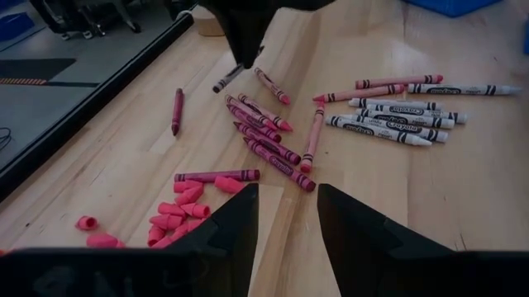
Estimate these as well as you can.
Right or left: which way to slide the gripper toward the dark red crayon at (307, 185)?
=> That's right.
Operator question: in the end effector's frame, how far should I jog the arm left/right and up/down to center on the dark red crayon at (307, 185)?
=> Move the gripper 22 mm to the right and 43 mm down.
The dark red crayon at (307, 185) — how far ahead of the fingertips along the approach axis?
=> 94 mm ahead.
